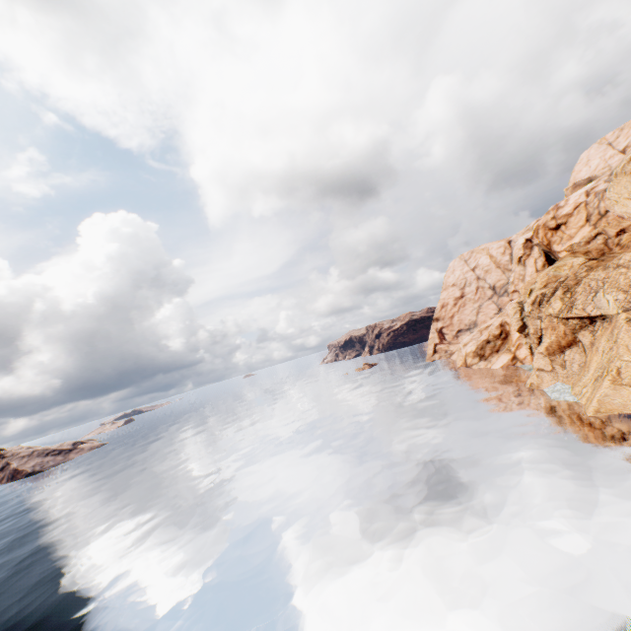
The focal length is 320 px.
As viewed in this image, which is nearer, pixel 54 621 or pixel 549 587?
pixel 549 587

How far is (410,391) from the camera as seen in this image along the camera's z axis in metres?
60.2

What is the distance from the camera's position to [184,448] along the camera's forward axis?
7056 cm

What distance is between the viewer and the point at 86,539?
1423 inches

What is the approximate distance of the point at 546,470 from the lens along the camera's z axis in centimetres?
2352

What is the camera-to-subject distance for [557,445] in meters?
26.5

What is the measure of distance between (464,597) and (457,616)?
1098mm

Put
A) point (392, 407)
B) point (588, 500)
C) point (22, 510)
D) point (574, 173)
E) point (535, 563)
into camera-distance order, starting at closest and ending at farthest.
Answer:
1. point (535, 563)
2. point (588, 500)
3. point (392, 407)
4. point (22, 510)
5. point (574, 173)

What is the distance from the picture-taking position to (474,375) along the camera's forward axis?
2293 inches

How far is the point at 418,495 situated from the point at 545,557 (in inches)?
388

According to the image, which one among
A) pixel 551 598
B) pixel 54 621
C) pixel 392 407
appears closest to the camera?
pixel 551 598

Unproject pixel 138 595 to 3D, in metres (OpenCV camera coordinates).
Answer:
(-13.05, 20.61, 23.27)

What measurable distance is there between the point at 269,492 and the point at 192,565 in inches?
409

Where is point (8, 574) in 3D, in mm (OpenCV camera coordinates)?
(-32336, 27250, 33219)

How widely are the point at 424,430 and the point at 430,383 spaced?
25.7 meters

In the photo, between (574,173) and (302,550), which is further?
(574,173)

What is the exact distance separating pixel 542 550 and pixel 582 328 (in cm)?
3202

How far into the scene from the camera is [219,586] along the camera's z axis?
2156 centimetres

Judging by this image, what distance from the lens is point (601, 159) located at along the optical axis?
68.9m

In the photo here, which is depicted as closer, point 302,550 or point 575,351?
point 302,550

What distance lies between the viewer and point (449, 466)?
2830 cm

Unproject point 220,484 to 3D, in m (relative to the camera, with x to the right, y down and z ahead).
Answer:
(-12.37, 21.99, 41.03)

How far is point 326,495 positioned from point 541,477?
17.6m
